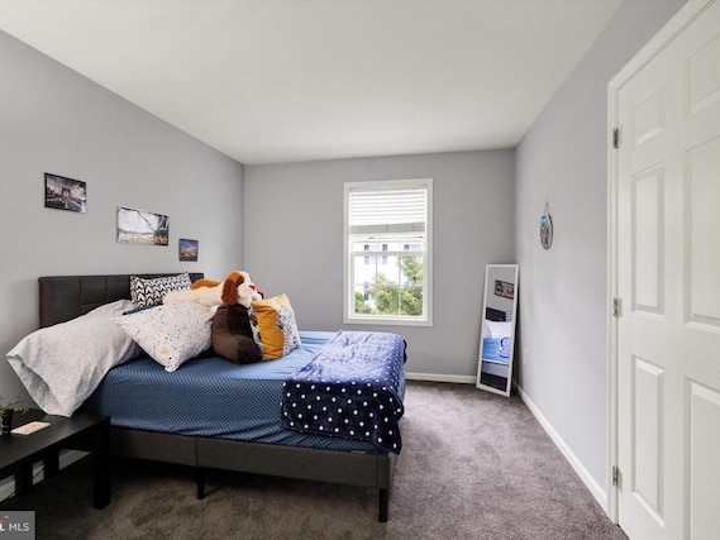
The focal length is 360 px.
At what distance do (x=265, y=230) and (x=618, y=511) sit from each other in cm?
413

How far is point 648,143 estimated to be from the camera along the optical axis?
1594 mm

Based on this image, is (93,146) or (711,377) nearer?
(711,377)

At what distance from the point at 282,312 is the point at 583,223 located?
2078 millimetres

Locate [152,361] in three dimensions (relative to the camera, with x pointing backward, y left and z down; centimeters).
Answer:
(-232, 135, 59)

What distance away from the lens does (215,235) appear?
4063 mm

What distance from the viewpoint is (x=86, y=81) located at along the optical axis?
2.51 meters

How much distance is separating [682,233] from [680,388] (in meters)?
0.59

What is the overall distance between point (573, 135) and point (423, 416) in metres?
2.48

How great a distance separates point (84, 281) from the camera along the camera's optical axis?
7.93 feet

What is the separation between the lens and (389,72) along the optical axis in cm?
249

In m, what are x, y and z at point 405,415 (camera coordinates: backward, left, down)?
(-3.21, -0.40, 1.29)

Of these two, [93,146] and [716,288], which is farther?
[93,146]

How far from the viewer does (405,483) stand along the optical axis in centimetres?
220

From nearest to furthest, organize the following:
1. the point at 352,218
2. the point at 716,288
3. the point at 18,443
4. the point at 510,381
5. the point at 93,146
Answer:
1. the point at 716,288
2. the point at 18,443
3. the point at 93,146
4. the point at 510,381
5. the point at 352,218

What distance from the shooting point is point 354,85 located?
2660 millimetres

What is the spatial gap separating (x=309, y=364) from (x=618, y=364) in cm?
165

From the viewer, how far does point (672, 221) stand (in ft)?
4.72

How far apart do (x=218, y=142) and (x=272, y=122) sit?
87 centimetres

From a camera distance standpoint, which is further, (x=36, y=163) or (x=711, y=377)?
(x=36, y=163)

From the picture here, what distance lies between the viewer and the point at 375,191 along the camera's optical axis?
14.4ft

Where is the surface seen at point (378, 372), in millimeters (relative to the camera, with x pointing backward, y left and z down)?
(-2058, -105, 584)

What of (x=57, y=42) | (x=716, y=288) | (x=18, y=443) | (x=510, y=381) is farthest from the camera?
(x=510, y=381)
